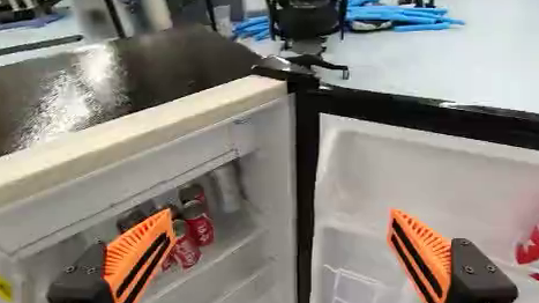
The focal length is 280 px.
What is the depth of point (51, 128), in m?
0.293
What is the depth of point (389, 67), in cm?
229.9
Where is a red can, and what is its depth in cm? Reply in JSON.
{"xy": [195, 216], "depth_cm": 57.4}
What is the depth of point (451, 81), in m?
2.044
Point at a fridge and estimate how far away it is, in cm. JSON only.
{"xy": [321, 156], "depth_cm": 33.2}
